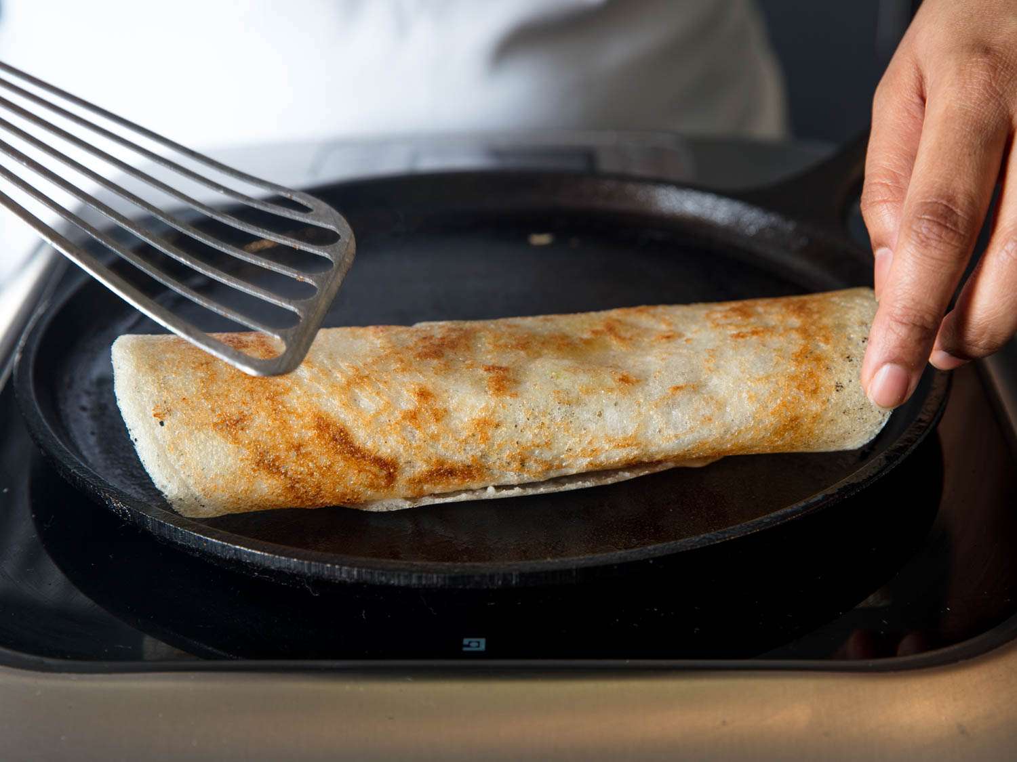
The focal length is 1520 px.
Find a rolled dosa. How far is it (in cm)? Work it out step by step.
Position in the image: (496, 404)
Opposite edges: (130, 435), (856, 374)
Size in pixels = √((856 - 130)² + (435 - 374)²) = 729 px
True size ≈ 19.6 cm
Distance from the camera = focal length · true size / size in pixels = 1520 · 19.6 / 729 = 40.9 cm
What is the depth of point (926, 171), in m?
0.382
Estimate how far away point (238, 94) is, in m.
0.598
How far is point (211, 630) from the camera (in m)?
0.370
